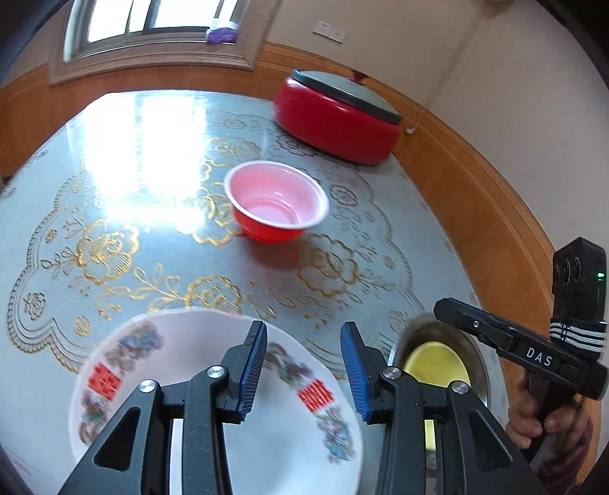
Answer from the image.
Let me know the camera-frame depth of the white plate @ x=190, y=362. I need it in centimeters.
14.9 centimeters.
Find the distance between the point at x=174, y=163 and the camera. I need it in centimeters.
30.2 centimeters.
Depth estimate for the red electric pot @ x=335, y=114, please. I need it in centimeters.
39.9 centimeters.
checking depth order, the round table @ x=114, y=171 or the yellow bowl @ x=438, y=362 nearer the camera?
The yellow bowl.
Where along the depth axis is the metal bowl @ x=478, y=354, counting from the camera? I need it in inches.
8.0 inches.
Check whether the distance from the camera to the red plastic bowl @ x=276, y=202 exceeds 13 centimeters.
Yes.
